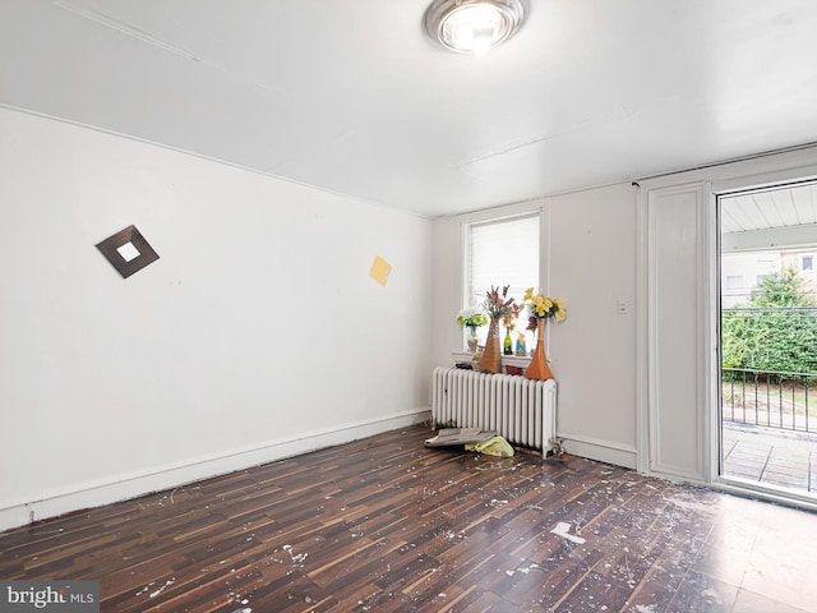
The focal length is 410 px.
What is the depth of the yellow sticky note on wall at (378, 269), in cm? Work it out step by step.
Endpoints: (384, 258), (376, 282)
True span ≈ 26.8 cm
Span in pixels = √((384 − 376)² + (282 − 258)²) = 25 px
Depth = focal length × true span / span in pixels = 410 × 26.8 / 25 = 439.5 cm
